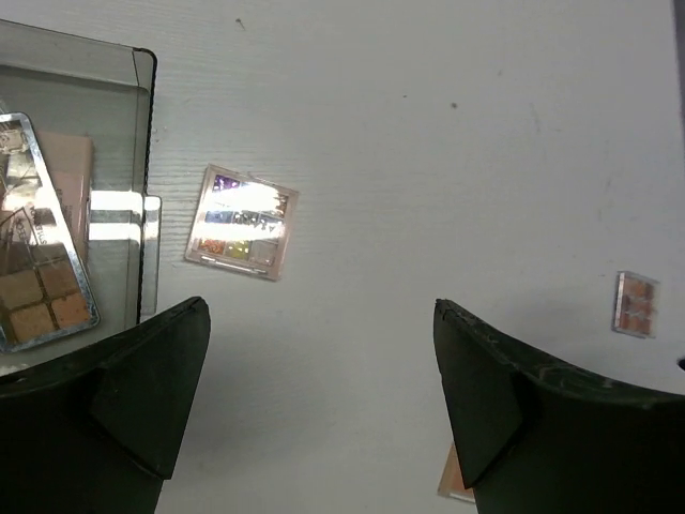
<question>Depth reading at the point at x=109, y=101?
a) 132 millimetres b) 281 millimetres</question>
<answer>b</answer>
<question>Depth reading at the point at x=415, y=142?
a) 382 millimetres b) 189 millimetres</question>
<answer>a</answer>
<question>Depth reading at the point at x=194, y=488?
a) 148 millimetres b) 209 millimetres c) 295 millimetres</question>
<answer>c</answer>
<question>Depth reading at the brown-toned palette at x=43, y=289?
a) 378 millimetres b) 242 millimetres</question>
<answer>b</answer>
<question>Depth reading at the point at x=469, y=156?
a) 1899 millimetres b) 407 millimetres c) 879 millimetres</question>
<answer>b</answer>
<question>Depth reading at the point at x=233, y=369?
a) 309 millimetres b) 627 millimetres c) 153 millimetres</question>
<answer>a</answer>
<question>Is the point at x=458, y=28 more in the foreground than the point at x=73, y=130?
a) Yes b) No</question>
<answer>b</answer>
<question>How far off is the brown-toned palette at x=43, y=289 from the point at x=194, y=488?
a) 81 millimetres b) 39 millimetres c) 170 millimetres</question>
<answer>c</answer>
